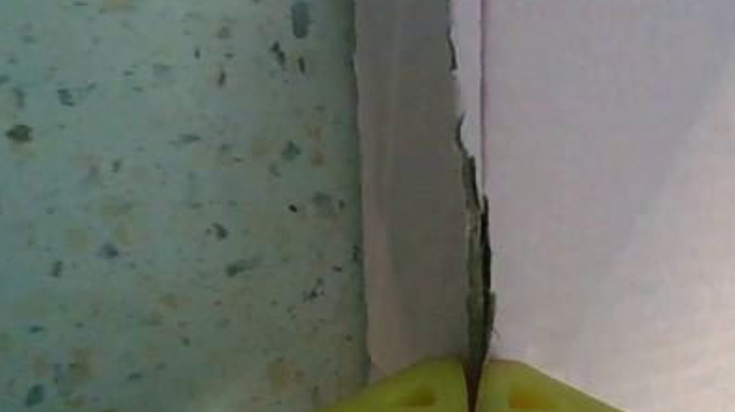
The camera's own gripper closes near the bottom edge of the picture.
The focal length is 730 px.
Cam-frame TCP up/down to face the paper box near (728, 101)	Up.
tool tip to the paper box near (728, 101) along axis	41 millimetres.
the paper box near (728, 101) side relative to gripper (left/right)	Right.
